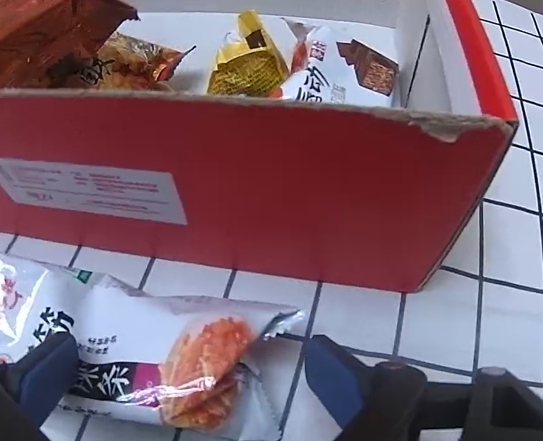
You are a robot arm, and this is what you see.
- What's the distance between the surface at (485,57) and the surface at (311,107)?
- ~6.5 cm
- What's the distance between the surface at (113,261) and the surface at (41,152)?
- ~7.7 cm
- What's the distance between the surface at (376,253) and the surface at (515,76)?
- ~21.4 cm
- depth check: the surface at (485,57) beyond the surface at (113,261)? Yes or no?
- no
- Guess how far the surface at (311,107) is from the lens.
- ~11.2 cm
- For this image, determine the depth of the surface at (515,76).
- ~29.1 cm
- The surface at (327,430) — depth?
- ~17.0 cm
